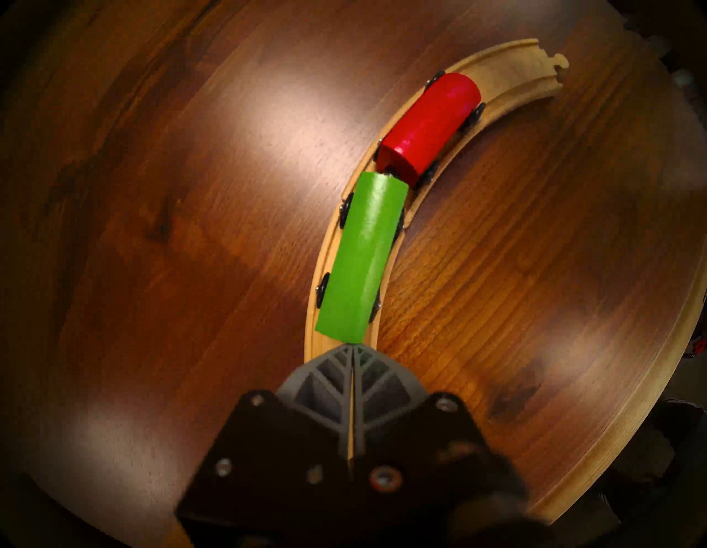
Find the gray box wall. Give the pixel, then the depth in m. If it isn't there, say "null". null
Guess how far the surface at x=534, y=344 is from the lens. Approx. 0.157 m
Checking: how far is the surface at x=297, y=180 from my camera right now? Approx. 0.153 m
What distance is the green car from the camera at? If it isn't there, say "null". Approx. 0.120 m
